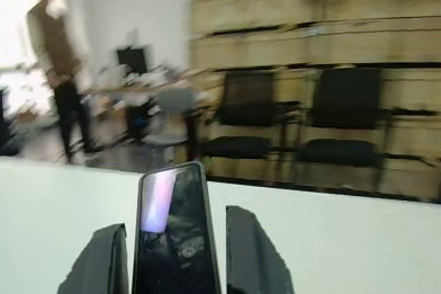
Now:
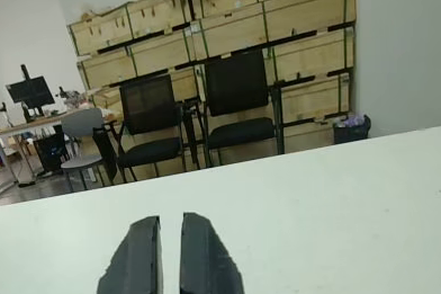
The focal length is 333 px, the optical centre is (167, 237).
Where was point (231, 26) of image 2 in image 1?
[359, 36]
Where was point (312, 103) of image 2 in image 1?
[426, 140]
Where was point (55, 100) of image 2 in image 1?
[156, 71]
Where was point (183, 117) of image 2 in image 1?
[282, 120]
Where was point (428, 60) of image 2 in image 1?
out of view
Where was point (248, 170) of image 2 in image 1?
[361, 207]
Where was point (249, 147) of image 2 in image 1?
[340, 168]
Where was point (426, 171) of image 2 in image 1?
out of view
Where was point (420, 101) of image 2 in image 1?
out of view
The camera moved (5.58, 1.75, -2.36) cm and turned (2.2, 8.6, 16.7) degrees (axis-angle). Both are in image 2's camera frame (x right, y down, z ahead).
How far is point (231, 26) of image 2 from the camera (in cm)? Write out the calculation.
Same point in image 1: (359, 36)
Lens distortion: small
Without the rotation = (359, 36) rotated by (-2.2, -8.6, -16.7) degrees = (237, 28)
Disparity in x = 237 - 231 = 6 px, too small to triangulate
Depth by eye: about 232.1 cm
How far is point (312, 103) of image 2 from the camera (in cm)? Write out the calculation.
Same point in image 1: (426, 140)
Lens distortion: small
Without the rotation = (426, 140) rotated by (-2.2, -8.6, -16.7) degrees = (320, 105)
Disparity in x = 320 - 312 = 8 px, too small to triangulate
Depth by eye: about 239.9 cm
